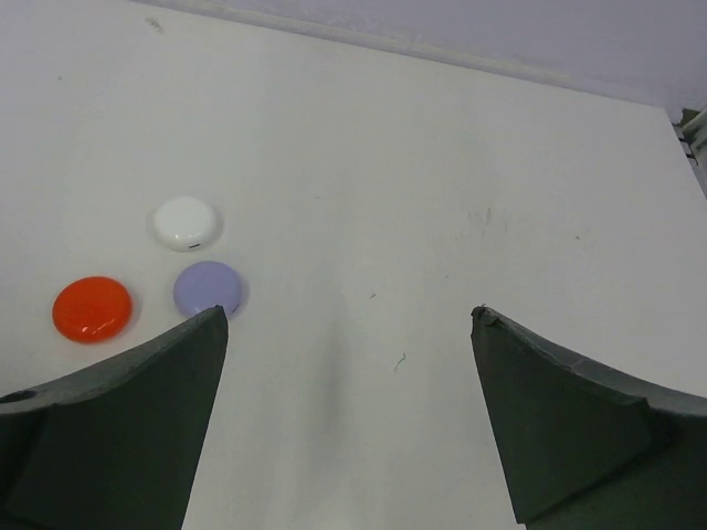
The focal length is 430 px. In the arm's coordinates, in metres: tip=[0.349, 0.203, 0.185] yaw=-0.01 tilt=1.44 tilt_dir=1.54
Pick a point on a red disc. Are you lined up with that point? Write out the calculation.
Red disc: pixel (92, 311)
Going straight down, the gripper lands at: (309, 423)
Offset right in the image ≈ -0.153 m
Offset up in the image ≈ 0.063 m
Image right, in the arm's axes = (cos(yaw), sin(yaw)) = (cos(-0.01), sin(-0.01)) = (1.000, -0.010)
Image up, in the arm's axes = (-sin(yaw), cos(yaw)) = (0.010, 1.000)
Move = offset right × image right + offset up × image up = -0.153 × (1.000, -0.010) + 0.063 × (0.010, 1.000) = (-0.152, 0.065) m
Target = tip + move = (0.349, 0.203) + (-0.152, 0.065) = (0.197, 0.268) m
Length of the move = √((-0.152)² + 0.065²) = 0.165 m
Lined up (within 0.02 m)? 0.165 ≥ 0.02, so no
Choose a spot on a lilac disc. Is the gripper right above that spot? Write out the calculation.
Lilac disc: pixel (207, 284)
Going straight down, the gripper lands at: (309, 423)
Offset right in the image ≈ -0.081 m
Offset up in the image ≈ 0.091 m
Image right, in the arm's axes = (cos(yaw), sin(yaw)) = (cos(-0.01), sin(-0.01)) = (1.000, -0.010)
Image up, in the arm's axes = (-sin(yaw), cos(yaw)) = (0.010, 1.000)
Move = offset right × image right + offset up × image up = -0.081 × (1.000, -0.010) + 0.091 × (0.010, 1.000) = (-0.080, 0.092) m
Target = tip + move = (0.349, 0.203) + (-0.080, 0.092) = (0.269, 0.295) m
Length of the move = √((-0.080)² + 0.092²) = 0.122 m
Lined up (within 0.02 m)? 0.122 ≥ 0.02, so no
